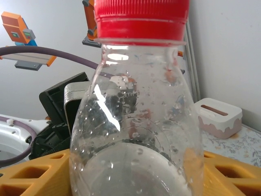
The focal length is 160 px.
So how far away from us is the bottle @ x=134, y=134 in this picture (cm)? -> approx. 6.9 cm
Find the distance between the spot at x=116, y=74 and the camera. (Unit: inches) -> approx. 2.9 in
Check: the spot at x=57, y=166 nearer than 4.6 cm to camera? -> nope
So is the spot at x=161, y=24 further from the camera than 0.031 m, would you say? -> yep
